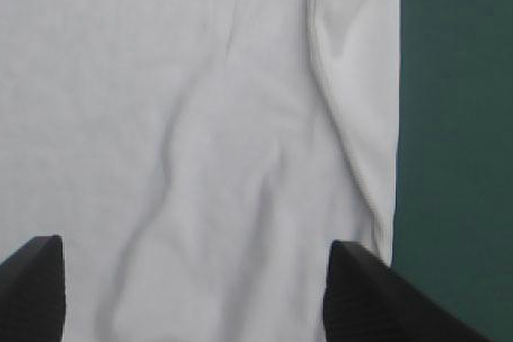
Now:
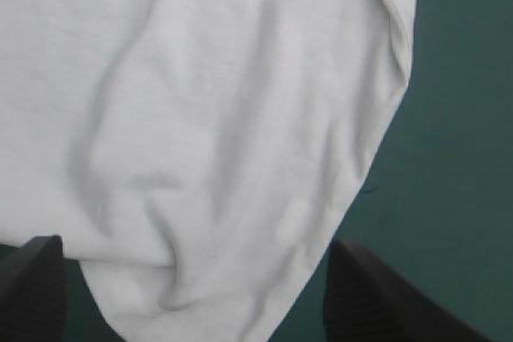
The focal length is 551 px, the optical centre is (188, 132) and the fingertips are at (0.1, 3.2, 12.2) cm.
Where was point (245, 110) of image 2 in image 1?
[247, 282]
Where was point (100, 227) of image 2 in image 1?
out of view
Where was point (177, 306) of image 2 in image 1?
out of view
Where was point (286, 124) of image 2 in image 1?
[283, 295]
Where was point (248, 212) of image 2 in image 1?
out of view
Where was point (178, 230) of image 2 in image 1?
out of view
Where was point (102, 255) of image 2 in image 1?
out of view
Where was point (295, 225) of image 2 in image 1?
out of view
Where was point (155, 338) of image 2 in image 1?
out of view
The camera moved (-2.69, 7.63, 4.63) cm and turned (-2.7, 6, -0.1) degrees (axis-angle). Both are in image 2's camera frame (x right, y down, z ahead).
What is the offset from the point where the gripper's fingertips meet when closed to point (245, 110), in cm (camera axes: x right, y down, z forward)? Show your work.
Same point in image 1: (247, 282)
Lens distortion: small
Without the rotation = (247, 282) rotated by (2.7, -6, 0.1) degrees = (188, 254)
Shift in y = 254 − 110 = 144 px
Pixels from centre = 254 − 132 = 122 px
Depth = (focal length × move down − pixels from centre × move ahead) / shift = (551 × 7.63 − 122 × 4.63) / 144 = (4204.13 − 564.86) / 144 = 3639.27 / 144 = 25.3 cm
Right of the camera = (x − centre x) × depth / focal length = (245 − 188) × 25.3 / 551 = 2.6 cm
Down from the camera = (y − centre y) × depth / focal length = (110 − 132) × 25.3 / 551 = -1.0 cm
Offset = (right, down, depth) − fingertips = (2.6, -1.0, 25.3) − (0.1, 3.2, 12.2) = (2.5, -4.2, 13.1) cm
Would the fingertips close on that exact spot? no
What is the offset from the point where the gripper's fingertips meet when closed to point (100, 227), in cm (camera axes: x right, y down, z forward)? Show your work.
Same point in image 1: out of view, so can't triangulate
Depth by eye ≈ 25.2 cm
Right of the camera = (x − centre x) × depth / focal length = (100 − 188) × 25.2 / 551 = -4.0 cm
Down from the camera = (y − centre y) × depth / focal length = (227 − 132) × 25.2 / 551 = 4.3 cm
Offset = (right, down, depth) − fingertips = (-4.0, 4.3, 25.2) − (0.1, 3.2, 12.2) = (-4.1, 1.1, 13.0) cm
Would the fingertips close on that exact spot? no
